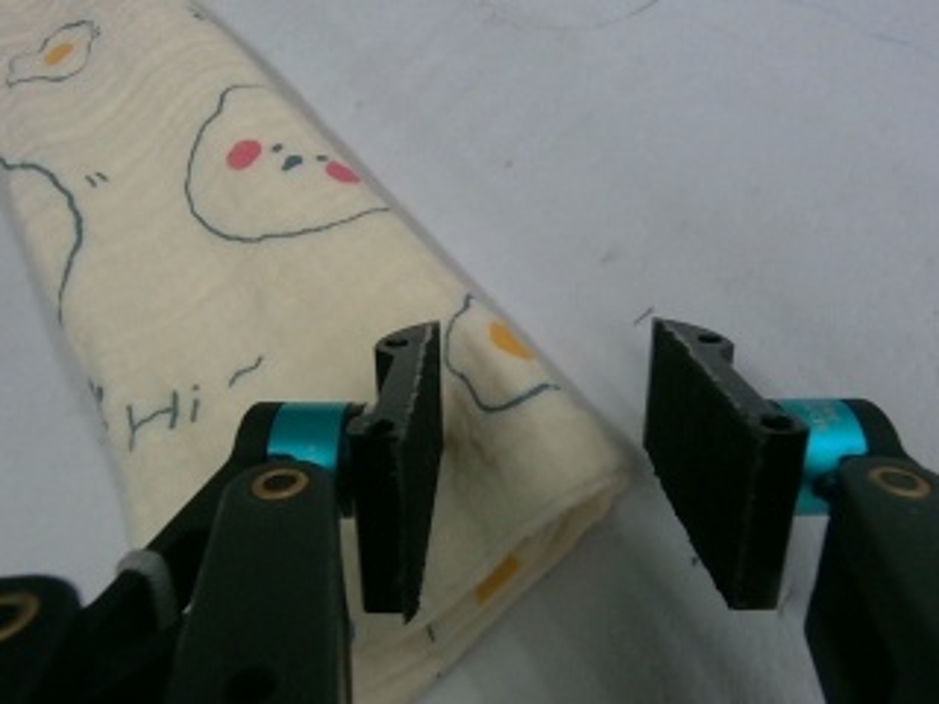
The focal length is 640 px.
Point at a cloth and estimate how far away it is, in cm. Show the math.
Position in the image: (233, 268)
Opposite edges: (97, 406), (354, 164)
Apparent size = sqrt((354 - 97)^2 + (406 - 164)^2) = 353 px
Actual size: about 7.2 cm
Depth = focal length * actual size / apparent size = 640 * 7.2 / 353 = 13.1 cm
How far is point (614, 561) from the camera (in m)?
0.100
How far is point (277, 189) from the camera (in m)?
0.131
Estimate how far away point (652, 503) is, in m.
0.102
